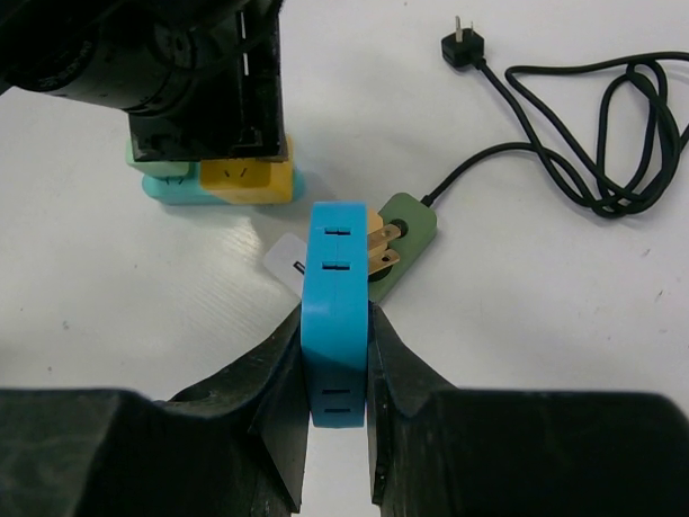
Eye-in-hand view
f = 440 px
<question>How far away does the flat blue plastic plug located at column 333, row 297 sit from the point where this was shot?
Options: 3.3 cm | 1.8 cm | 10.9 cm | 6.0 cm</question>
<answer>10.9 cm</answer>
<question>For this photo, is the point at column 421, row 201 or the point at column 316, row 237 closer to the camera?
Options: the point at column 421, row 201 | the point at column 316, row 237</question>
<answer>the point at column 316, row 237</answer>
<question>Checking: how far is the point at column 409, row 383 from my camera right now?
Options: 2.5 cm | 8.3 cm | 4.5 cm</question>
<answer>8.3 cm</answer>
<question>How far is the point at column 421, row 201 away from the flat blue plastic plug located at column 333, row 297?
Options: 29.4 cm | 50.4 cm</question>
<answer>29.4 cm</answer>
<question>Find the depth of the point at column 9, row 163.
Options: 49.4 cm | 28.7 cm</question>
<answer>49.4 cm</answer>
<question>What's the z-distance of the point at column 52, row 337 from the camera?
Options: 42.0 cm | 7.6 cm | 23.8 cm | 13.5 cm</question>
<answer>42.0 cm</answer>
